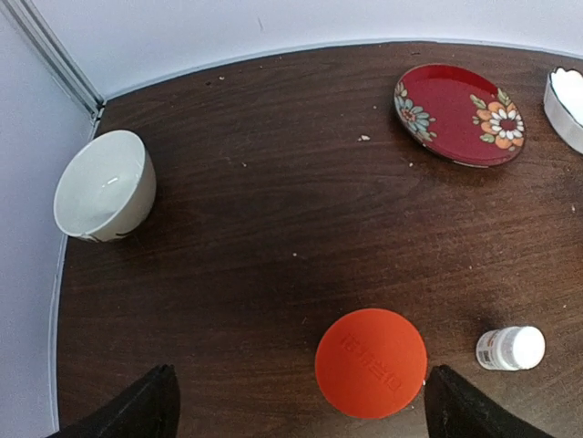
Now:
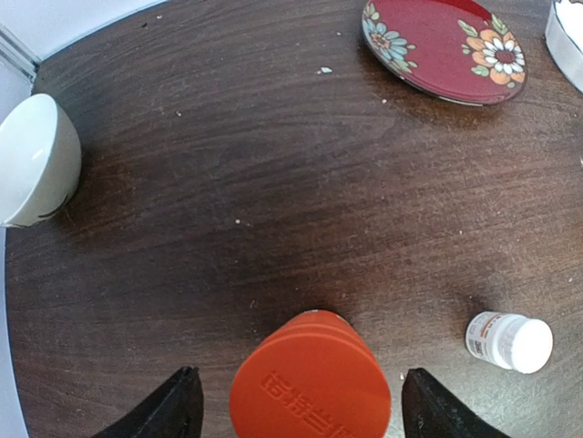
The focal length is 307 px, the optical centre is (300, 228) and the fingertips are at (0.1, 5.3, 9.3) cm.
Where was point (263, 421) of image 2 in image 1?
[339, 372]
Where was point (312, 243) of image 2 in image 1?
[354, 273]
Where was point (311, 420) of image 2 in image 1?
[373, 370]
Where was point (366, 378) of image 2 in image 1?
[412, 344]
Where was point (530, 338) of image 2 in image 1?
[526, 339]
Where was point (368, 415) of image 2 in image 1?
[412, 369]
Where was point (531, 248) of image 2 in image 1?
[529, 280]
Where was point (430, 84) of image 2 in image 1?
[447, 151]
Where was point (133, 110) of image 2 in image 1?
[202, 157]
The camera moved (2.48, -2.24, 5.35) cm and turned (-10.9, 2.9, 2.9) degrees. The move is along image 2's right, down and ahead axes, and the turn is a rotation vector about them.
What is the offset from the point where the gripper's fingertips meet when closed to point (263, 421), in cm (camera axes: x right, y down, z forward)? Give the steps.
Match in image 1: (339, 372)
Lens distortion: too large to triangulate
Depth by eye ≈ 8.2 cm
Right of the camera ≈ -1.1 cm
Down from the camera ≈ 6.0 cm
Offset = (right, down, depth) - fingertips = (-1.1, 6.0, 8.2) - (0.1, 5.3, 9.3) = (-1.2, 0.7, -1.1) cm
Between the fingers? yes
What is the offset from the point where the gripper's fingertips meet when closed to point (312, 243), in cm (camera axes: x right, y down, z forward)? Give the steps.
Match in image 1: (354, 273)
Lens distortion: small
Corrected for the turn = (354, 273) rotated by (10.9, -2.9, -2.9) degrees = (338, 212)
Shift in y = 212 - 243 = -31 px
Pixels from centre = 212 - 228 = -16 px
Depth = (focal length · move down - pixels from centre · move ahead) / shift = (307 · (-2.24) - (-16) · 5.35) / (-31) = (-687.68 - (-85.6)) / (-31) = -602.08 / (-31) = 19.4 cm
Right of the camera = (x - centre x) · depth / focal length = (312 - 300) · 19.4 / 307 = 0.8 cm
Down from the camera = (y - centre y) · depth / focal length = (243 - 228) · 19.4 / 307 = 0.9 cm
Offset = (right, down, depth) - fingertips = (0.8, 0.9, 19.4) - (0.1, 5.3, 9.3) = (0.7, -4.4, 10.1) cm
Between the fingers? no
